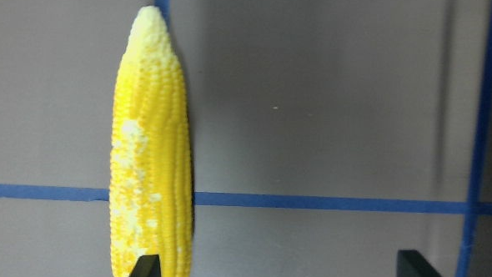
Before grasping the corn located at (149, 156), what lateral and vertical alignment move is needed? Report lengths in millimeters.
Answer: left: 70, up: 29
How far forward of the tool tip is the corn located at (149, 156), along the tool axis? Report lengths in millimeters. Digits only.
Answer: 74
